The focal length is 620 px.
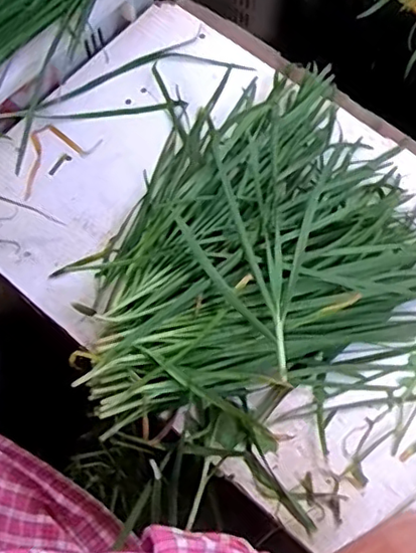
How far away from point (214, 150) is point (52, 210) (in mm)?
177

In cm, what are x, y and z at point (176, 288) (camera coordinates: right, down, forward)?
(-2.7, 1.0, 54.3)

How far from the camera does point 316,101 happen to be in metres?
0.66

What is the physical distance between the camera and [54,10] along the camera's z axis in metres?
0.61

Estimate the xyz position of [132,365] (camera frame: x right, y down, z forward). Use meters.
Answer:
(-0.063, 0.074, 0.517)

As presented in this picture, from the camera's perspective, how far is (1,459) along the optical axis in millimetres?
494

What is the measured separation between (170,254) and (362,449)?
243 mm

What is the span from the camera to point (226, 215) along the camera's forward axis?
588 millimetres

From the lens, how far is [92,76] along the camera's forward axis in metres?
0.68

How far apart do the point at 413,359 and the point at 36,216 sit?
39.3 cm

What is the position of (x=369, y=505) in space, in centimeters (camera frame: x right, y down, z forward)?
(13.6, 19.3, 53.0)

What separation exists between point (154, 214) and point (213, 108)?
0.493ft

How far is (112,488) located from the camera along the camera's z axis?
0.76 meters

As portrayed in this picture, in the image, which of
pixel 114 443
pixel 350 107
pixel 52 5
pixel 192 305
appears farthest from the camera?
pixel 114 443

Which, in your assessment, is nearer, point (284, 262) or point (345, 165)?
point (284, 262)

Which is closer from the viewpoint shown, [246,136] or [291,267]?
[291,267]

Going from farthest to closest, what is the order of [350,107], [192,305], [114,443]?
[114,443]
[350,107]
[192,305]

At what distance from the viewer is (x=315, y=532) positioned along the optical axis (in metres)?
0.52

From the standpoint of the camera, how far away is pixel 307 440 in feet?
1.81

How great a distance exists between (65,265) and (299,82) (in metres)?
0.32

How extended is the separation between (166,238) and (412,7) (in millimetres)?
413

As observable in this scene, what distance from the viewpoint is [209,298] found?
53.7 centimetres

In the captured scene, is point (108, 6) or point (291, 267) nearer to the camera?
point (291, 267)
